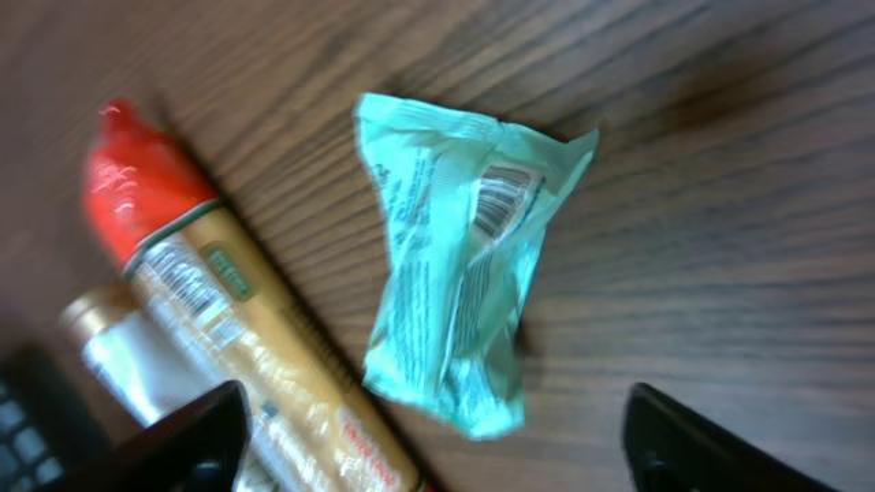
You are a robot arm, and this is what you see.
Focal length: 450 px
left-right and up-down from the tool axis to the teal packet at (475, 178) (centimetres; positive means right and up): (1.2, 3.3)
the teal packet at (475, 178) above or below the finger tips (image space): above
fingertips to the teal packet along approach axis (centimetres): 5.9
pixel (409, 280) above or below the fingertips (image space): above
